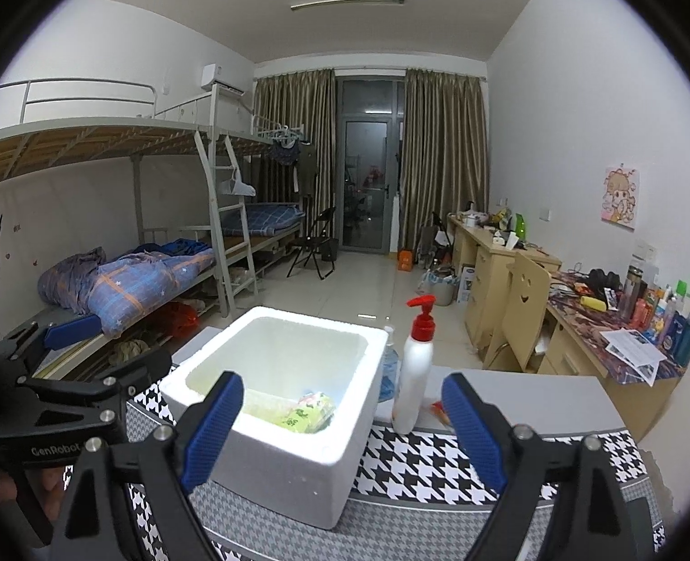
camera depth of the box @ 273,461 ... 16 cm
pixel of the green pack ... 307,413
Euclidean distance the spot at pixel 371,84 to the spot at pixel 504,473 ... 428 cm
